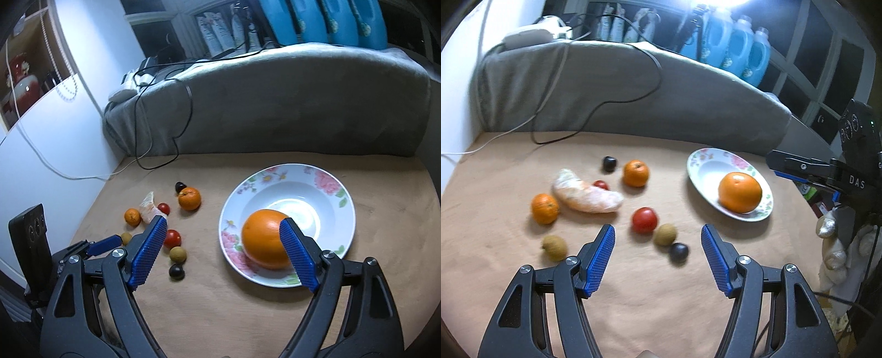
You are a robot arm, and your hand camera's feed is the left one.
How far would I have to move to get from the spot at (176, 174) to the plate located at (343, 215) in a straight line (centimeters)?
34.3cm

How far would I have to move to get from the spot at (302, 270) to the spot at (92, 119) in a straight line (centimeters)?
63.2cm

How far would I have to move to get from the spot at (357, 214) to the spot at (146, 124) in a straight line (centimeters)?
48.4cm

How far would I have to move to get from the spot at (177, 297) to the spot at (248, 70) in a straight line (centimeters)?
35.0cm

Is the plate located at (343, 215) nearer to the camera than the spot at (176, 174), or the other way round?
the plate located at (343, 215)

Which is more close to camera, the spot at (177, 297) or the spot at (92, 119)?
the spot at (177, 297)

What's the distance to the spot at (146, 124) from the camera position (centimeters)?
40.0cm

